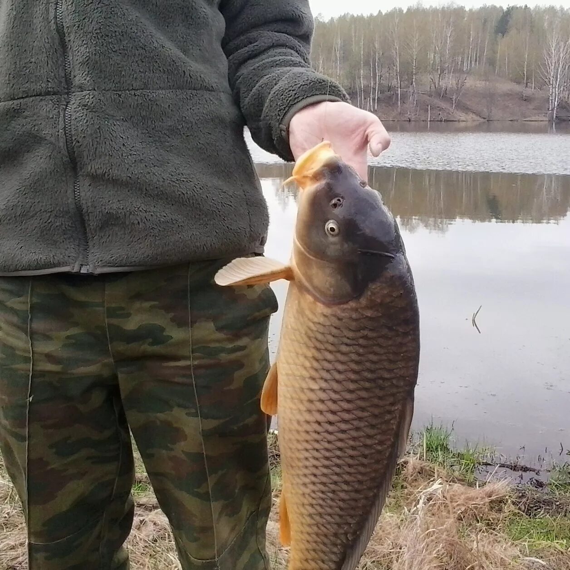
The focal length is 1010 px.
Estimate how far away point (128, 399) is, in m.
1.551
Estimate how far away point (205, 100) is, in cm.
154.0
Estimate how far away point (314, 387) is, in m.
1.436
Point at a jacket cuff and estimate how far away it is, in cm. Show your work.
Position in the image: (297, 101)
Endpoints: (272, 137), (322, 75)
Size in the image = sqrt((322 - 272)^2 + (137 - 75)^2) = 80 px
True size ≈ 11.5 cm
Distance = focal length * true size / size in the image = 1010 * 11.5 / 80 = 145.2 cm
